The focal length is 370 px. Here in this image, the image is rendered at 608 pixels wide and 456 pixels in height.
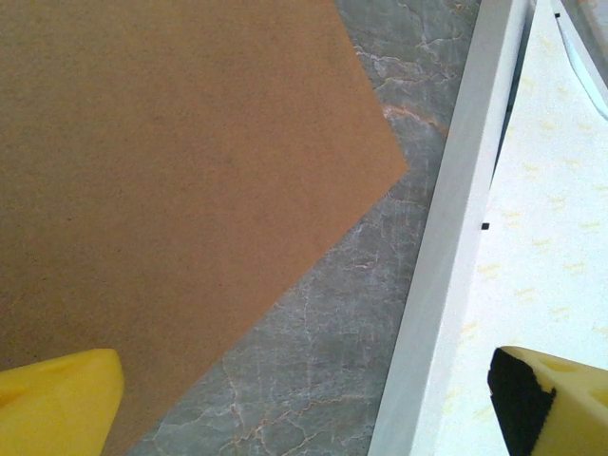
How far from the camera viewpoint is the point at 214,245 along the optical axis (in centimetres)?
14.6

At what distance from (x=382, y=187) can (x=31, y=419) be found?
0.572 ft

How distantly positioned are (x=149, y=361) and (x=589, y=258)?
38.3cm

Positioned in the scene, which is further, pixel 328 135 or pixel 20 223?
pixel 328 135

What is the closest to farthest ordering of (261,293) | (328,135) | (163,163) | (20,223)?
(20,223) < (163,163) < (261,293) < (328,135)

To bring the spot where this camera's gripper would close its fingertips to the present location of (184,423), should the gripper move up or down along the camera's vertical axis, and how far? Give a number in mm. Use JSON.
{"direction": "down", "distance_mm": 39}

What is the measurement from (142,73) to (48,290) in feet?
0.260

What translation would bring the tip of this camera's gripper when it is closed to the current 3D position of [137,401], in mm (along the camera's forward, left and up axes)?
(36, 58, -26)

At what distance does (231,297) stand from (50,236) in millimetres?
66

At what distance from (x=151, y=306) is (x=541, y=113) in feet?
1.001

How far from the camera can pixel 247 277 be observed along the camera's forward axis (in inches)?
6.07

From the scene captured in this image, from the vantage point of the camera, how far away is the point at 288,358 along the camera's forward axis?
0.550 feet

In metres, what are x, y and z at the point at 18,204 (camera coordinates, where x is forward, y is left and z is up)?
(0.111, 0.084, 0.007)

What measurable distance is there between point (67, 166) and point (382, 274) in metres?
0.153

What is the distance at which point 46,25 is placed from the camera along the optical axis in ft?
0.378

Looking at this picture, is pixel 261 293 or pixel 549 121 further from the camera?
pixel 549 121

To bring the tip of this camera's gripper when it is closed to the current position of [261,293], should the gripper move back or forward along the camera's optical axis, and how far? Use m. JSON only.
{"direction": "forward", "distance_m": 0.065}

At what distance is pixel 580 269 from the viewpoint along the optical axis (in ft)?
1.082

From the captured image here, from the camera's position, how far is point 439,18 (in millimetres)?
237

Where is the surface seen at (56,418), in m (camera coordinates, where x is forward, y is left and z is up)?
(0.073, 0.048, -0.037)

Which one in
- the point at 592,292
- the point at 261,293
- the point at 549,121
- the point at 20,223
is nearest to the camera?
the point at 20,223

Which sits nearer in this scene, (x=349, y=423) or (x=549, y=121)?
(x=349, y=423)

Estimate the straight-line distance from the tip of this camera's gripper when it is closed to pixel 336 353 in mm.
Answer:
96

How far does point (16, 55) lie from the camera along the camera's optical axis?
111 mm

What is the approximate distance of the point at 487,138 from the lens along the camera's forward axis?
0.222 metres

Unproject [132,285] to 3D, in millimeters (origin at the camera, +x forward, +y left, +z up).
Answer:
(129, 58, -20)

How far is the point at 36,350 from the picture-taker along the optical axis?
0.113 metres
